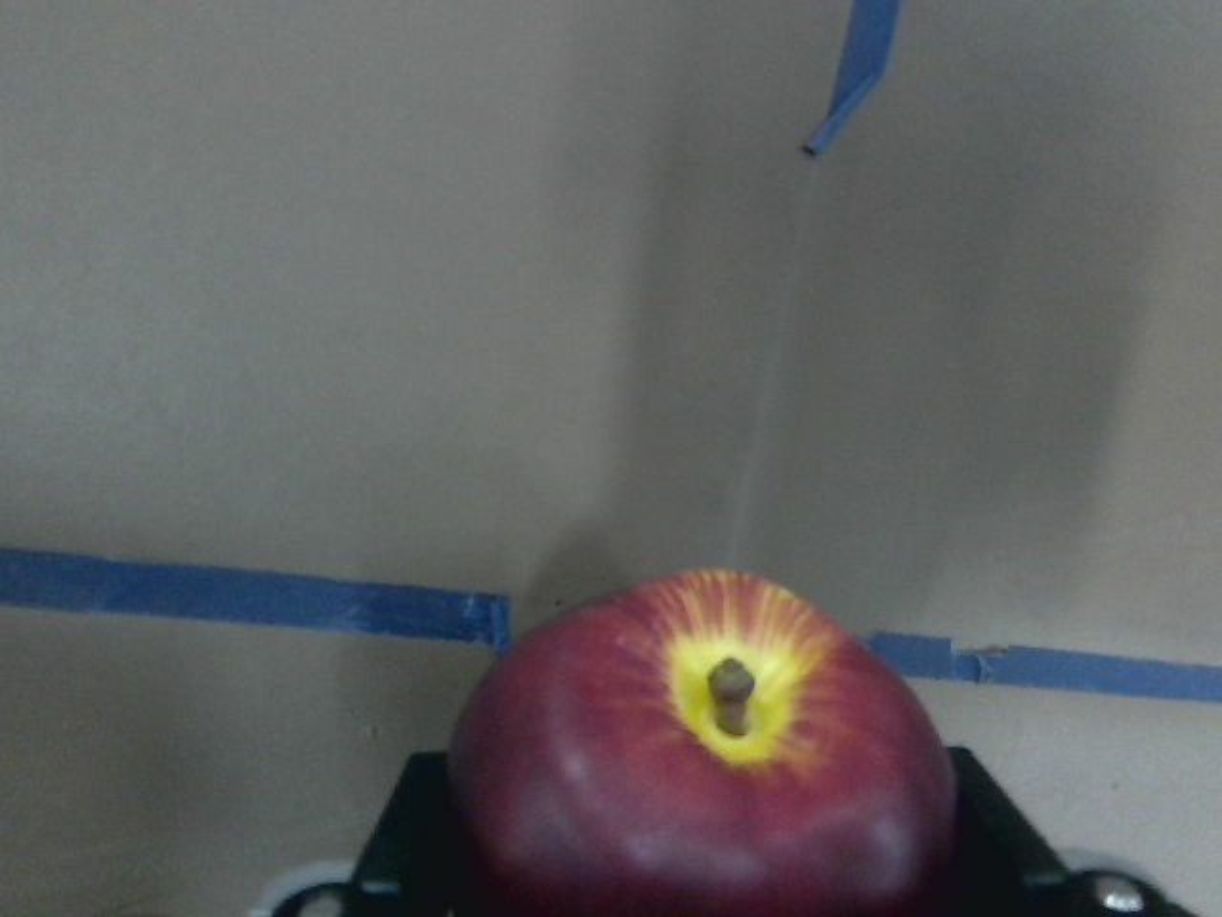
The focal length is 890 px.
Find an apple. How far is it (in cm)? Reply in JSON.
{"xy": [684, 746], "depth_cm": 12.6}
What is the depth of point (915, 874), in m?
0.125
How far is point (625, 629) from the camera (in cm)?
14.1
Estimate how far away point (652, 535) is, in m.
0.177
